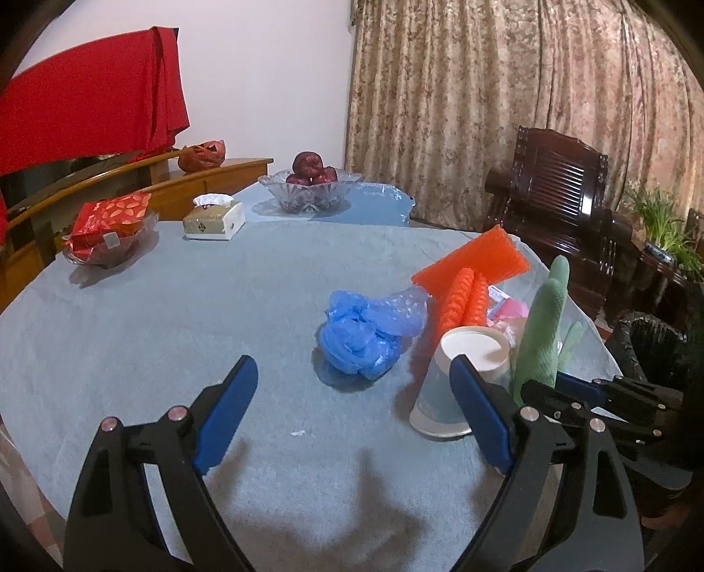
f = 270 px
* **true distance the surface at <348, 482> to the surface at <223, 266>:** 372 millimetres.
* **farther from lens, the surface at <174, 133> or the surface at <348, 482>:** The surface at <174, 133>.
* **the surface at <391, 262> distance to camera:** 432 millimetres.
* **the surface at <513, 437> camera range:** 62 millimetres.
